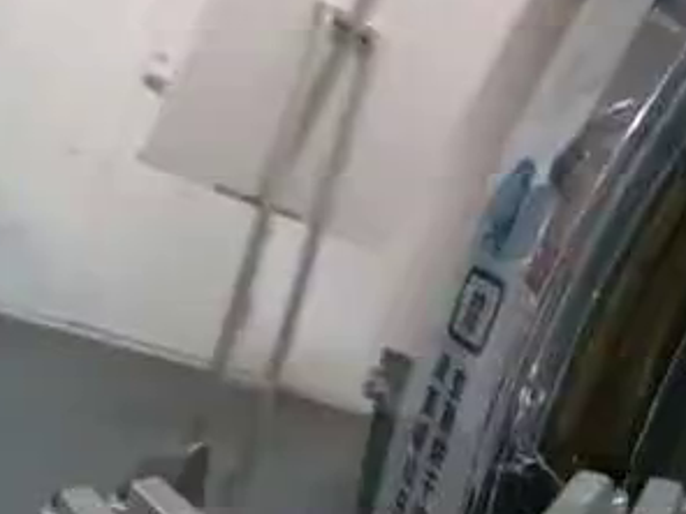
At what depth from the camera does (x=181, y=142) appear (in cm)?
133.9

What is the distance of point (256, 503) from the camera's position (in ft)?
5.81

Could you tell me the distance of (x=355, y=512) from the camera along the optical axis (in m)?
1.93

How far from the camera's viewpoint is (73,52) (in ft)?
10.37

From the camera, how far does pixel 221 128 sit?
4.450ft

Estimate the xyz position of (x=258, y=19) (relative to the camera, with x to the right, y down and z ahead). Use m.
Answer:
(-0.149, -0.413, 1.326)

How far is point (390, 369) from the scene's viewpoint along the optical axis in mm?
1697

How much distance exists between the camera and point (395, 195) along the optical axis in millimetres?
1554

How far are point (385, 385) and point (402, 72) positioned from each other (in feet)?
2.18

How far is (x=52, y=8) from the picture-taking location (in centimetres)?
311.5

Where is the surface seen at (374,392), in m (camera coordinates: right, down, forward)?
(0.069, 0.309, 1.721)
